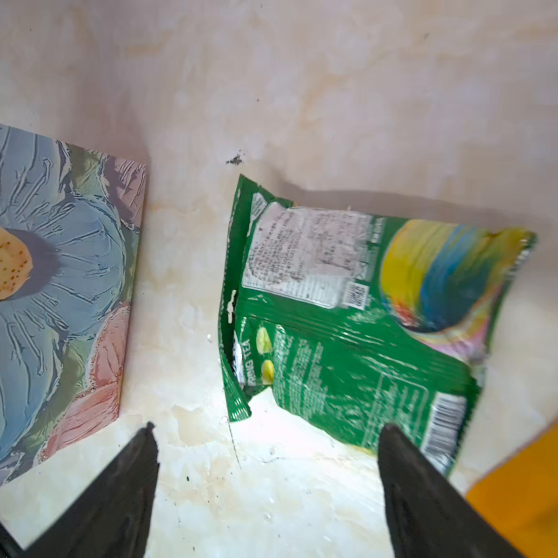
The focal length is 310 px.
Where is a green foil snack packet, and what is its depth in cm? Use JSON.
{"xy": [354, 338], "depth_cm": 15.6}
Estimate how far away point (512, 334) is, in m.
0.161
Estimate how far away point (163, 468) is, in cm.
25.4
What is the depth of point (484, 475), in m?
0.165
